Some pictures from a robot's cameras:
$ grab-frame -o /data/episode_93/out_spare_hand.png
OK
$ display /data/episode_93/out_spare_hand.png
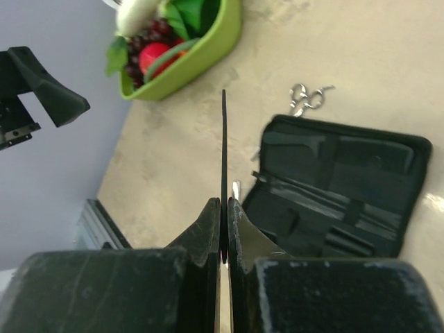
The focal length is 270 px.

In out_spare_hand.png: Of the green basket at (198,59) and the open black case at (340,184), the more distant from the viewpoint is the green basket.
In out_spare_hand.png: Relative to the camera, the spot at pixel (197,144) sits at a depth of 567 millimetres.
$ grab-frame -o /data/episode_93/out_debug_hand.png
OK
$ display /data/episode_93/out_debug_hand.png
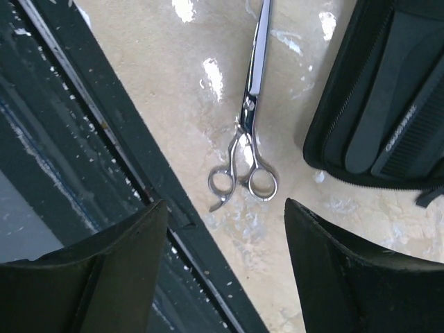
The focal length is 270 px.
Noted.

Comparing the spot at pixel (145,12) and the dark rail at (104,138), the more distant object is the dark rail at (104,138).
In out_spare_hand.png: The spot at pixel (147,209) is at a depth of 645 millimetres.
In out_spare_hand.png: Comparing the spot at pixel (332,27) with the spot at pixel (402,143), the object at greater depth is the spot at pixel (332,27).
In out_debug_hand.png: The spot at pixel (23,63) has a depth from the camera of 202 millimetres.
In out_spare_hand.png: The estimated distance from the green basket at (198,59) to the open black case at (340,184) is 357 millimetres.
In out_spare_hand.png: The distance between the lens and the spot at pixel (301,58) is 437 millimetres.
